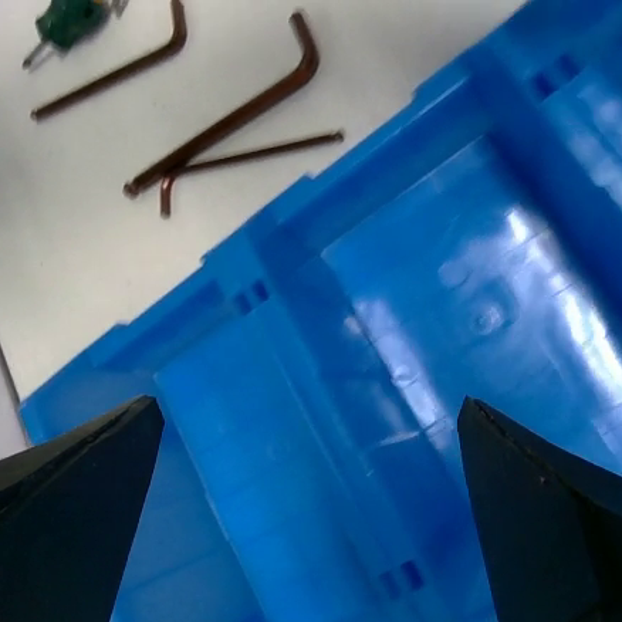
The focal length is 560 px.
Q: Nudging the thin hex key at x=176, y=43 sideways with fingers on its right side in the camera's view: away from the gripper or toward the gripper?
A: Away from the gripper.
Q: Which way must the camera pan, left or right, for the blue bin at x=526, y=247 to arrive at the middle of the frame?
A: Right.
Q: From the camera's view, would pushing the green-handled screwdriver at x=68, y=20 on its right side make it slide toward the thin hex key at x=176, y=43?
A: No.
Q: When laying out callouts, which side of the green-handled screwdriver at x=68, y=20, right or left, is nearer the gripper?
A: Right.
